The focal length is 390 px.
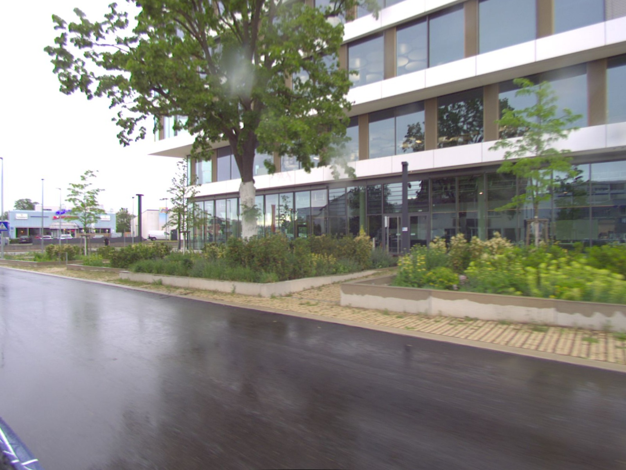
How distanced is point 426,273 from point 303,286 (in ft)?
11.1

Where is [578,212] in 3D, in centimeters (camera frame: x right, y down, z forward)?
(1333, -108, 1981)

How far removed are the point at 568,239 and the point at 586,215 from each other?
54.5 inches

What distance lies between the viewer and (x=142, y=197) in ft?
93.3

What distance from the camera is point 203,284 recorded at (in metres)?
11.3

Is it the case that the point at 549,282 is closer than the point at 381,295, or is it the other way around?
the point at 549,282

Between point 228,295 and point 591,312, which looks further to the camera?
point 228,295

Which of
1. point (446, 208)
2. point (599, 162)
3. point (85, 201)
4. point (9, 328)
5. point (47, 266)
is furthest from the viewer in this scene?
point (446, 208)

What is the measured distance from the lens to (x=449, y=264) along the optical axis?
1097cm

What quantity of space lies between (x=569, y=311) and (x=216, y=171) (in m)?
33.7

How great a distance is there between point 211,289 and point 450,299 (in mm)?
6664

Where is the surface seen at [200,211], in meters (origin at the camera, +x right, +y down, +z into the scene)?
(-6.58, -1.33, 22.66)

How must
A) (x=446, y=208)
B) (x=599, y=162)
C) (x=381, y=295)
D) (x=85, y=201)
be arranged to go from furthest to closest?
1. (x=446, y=208)
2. (x=85, y=201)
3. (x=599, y=162)
4. (x=381, y=295)

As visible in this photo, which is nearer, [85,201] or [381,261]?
[381,261]

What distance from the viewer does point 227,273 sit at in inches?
435

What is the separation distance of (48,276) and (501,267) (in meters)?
18.8

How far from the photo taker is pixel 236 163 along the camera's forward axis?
14669mm

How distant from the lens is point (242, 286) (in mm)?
10316

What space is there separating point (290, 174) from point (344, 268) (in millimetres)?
17658

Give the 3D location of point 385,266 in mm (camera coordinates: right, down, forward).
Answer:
(2978, 1266, 16196)

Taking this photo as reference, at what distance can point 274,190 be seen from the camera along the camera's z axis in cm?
3160

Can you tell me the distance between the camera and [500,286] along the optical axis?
7.72 meters

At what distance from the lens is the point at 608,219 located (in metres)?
19.1
